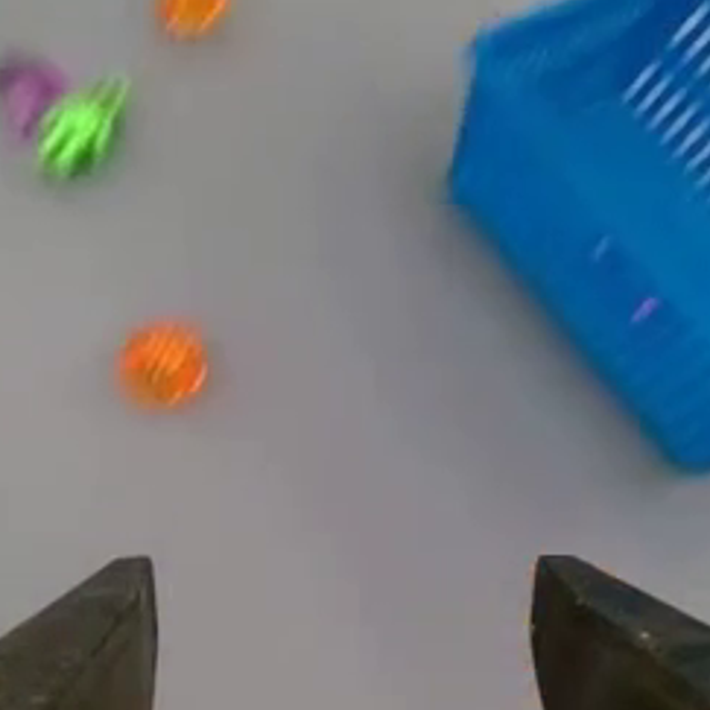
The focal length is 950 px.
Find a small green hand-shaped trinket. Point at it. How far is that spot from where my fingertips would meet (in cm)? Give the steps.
Where the fingertips would meet: at (355, 609), depth ≈ 10.9 cm
Small green hand-shaped trinket: at (80, 124), depth ≈ 28.7 cm
Ahead = object depth − fingertip depth = 28.7 − 10.9 = 17.8 cm
Right of the fingertips ≈ -6.6 cm
Down from the fingertips ≈ -11.7 cm
Total distance = √(ahead² + right² + down²) = √(17.8² + (-6.6)² + (-11.7)²) = 22.3 cm
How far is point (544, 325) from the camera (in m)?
0.315
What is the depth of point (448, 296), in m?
0.312
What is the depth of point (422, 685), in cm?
25.9
